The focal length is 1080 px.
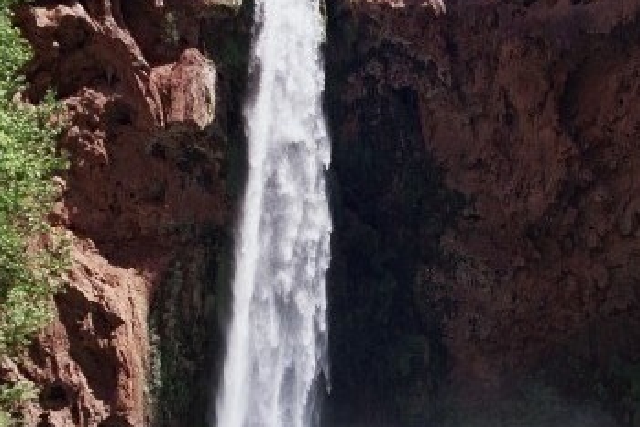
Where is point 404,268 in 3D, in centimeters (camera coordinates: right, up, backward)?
(302, -197, -3870)

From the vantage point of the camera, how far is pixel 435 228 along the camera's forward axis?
1512 inches

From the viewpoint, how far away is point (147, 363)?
107ft

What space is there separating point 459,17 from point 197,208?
1165 cm

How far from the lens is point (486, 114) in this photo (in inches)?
1486

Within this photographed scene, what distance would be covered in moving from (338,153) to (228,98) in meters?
4.78

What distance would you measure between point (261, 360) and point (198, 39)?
10748 mm

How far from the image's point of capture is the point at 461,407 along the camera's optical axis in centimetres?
3761

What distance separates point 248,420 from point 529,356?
9.92 m

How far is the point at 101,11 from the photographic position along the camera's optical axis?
3261cm

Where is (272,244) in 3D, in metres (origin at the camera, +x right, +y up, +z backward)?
(-1.60, -1.05, -36.24)

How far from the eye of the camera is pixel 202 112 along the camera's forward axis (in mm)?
34290

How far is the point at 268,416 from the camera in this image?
34.9 m

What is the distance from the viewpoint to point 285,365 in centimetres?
3547

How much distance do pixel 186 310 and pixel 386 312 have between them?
7689 mm

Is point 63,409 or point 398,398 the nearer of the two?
point 63,409

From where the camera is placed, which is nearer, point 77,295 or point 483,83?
point 77,295

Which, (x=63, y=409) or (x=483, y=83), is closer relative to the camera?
(x=63, y=409)

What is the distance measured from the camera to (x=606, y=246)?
35.9 m

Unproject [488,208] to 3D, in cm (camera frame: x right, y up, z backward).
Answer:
(587, 19, -3764)

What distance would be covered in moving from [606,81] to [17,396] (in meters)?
23.6
